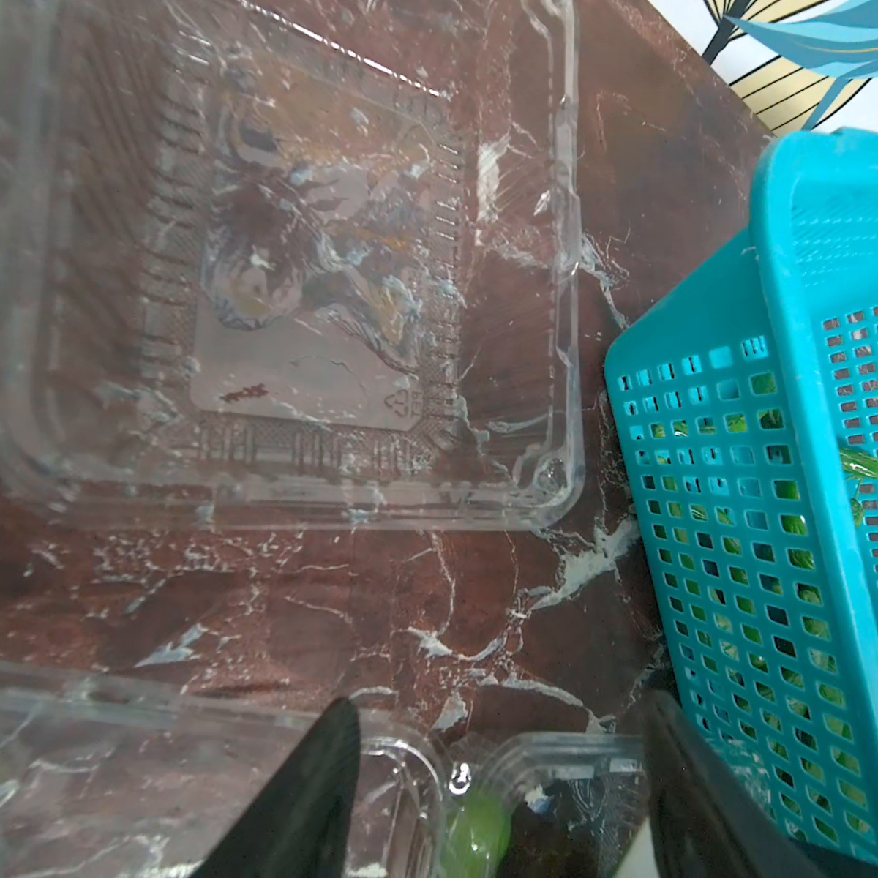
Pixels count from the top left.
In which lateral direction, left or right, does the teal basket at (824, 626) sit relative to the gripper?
right
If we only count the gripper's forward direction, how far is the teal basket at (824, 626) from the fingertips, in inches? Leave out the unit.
2.0
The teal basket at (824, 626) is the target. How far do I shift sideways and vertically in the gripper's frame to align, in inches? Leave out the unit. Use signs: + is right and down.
[4.0, 1.2]
